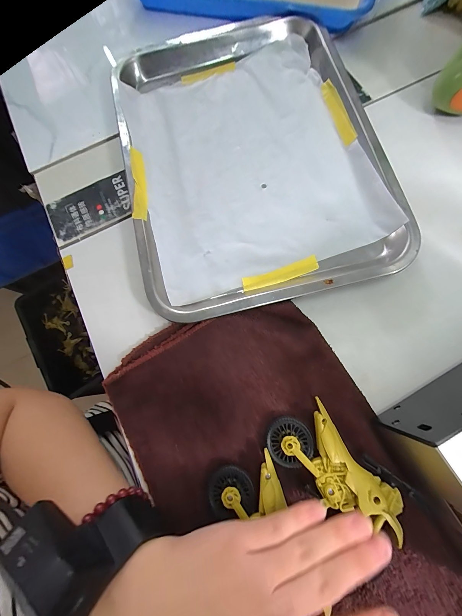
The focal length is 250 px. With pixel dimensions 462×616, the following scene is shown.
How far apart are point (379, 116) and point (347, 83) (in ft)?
0.17

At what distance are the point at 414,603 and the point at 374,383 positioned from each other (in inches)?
5.98

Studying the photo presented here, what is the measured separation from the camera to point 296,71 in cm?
31.0

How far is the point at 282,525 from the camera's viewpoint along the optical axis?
0.544 feet

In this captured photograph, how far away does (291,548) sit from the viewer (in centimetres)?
15.8

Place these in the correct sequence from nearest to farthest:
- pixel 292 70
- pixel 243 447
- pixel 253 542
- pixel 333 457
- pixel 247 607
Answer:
1. pixel 247 607
2. pixel 253 542
3. pixel 333 457
4. pixel 243 447
5. pixel 292 70

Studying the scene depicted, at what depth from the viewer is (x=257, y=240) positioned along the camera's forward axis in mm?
260

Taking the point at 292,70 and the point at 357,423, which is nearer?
the point at 357,423

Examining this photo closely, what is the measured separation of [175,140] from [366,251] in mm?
243

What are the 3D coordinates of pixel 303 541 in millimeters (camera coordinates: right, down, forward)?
(45, 146, 160)

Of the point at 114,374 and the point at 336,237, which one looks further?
the point at 336,237

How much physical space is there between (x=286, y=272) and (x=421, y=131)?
0.745ft

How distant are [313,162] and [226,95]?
0.14m

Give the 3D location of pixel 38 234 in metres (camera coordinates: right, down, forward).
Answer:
(-0.497, -0.189, 0.658)

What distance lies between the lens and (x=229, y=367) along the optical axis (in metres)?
0.23

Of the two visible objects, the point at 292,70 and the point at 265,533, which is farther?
the point at 292,70

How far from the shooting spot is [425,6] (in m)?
0.33

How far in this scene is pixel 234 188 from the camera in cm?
27.5

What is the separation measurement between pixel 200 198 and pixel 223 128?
9.5 centimetres

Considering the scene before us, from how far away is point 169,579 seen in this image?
0.15 m

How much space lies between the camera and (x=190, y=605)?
0.14 m

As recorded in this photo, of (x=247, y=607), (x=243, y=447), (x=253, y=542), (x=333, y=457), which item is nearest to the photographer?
(x=247, y=607)

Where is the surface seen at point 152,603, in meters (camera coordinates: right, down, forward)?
(-0.044, 0.164, 0.141)
